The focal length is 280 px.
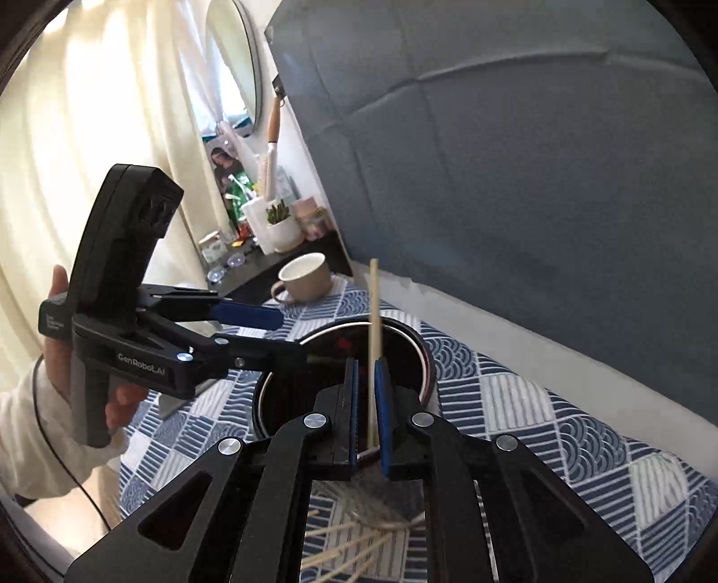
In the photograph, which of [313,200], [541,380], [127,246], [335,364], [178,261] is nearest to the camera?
[127,246]

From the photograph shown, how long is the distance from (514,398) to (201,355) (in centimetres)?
28.9

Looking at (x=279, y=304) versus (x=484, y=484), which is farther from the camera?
(x=279, y=304)

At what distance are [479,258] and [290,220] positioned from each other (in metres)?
0.46

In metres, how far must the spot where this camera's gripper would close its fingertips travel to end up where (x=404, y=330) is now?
0.04

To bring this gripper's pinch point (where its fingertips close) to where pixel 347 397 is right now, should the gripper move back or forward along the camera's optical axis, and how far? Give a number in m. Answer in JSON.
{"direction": "back", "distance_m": 0.033}

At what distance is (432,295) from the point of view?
1.492ft

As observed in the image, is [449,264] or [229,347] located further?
[449,264]

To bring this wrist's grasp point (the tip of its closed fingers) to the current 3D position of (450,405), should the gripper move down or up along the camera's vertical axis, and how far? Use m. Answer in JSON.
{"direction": "down", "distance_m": 0.081}

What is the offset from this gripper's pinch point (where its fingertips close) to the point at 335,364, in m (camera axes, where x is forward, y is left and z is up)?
(0.056, 0.017, -0.009)

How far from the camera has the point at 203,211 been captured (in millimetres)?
1014

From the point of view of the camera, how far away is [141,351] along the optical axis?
9.1cm

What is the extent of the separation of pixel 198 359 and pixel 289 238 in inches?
22.63

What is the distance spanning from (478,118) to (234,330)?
564 millimetres

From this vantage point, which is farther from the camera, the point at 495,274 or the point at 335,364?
the point at 495,274

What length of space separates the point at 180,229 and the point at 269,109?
0.67m

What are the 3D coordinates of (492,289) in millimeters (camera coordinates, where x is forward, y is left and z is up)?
(332, -174, 11)

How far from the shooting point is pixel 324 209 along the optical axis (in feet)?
2.10

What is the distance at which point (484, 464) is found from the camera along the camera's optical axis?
66mm

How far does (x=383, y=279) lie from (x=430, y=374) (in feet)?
1.49

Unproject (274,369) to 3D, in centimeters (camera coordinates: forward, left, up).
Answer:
(14.4, 4.6, -3.9)

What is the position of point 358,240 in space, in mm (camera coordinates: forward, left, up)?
(592, 0, 126)

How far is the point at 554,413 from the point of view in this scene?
0.702ft

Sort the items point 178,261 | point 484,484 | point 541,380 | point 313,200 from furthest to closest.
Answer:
point 178,261 > point 313,200 > point 541,380 > point 484,484

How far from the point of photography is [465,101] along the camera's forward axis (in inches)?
8.11

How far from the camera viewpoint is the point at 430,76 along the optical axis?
215 millimetres

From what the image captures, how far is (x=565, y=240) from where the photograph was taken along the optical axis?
8.03 inches
